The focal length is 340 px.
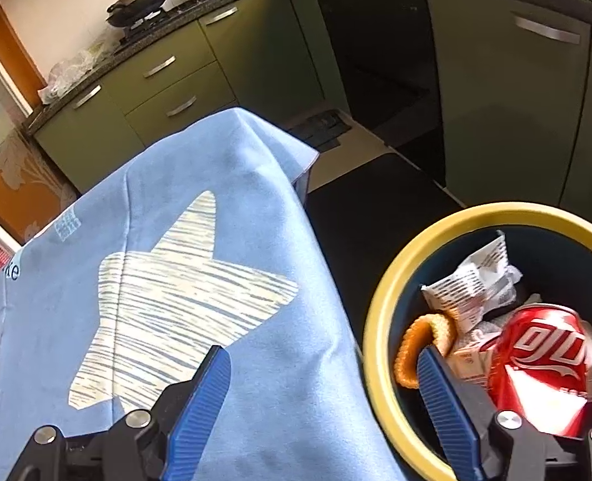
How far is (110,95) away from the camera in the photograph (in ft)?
3.995

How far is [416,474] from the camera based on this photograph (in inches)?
6.26

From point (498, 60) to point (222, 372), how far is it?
2.342 ft

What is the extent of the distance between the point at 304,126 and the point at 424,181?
0.759m

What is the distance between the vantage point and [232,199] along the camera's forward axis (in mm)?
289

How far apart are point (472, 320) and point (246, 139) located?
0.263m

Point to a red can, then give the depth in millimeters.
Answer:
(543, 364), 164 millimeters

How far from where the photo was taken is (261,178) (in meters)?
0.292

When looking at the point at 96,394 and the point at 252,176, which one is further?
the point at 252,176

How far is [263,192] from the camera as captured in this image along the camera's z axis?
0.925 ft

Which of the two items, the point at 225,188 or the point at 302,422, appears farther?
the point at 225,188

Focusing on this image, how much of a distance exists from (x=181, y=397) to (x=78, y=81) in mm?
1741

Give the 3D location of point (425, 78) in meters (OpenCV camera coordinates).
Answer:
(0.336, -0.444, 0.797)

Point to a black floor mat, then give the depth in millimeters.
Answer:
(371, 203), 1185 millimeters

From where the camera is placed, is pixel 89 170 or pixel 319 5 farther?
pixel 89 170

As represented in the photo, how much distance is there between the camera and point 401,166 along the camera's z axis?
4.102ft

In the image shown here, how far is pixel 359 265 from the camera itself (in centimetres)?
103.2

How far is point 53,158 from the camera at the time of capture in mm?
1257

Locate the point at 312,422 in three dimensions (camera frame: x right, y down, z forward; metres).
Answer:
(0.007, 0.091, 0.153)
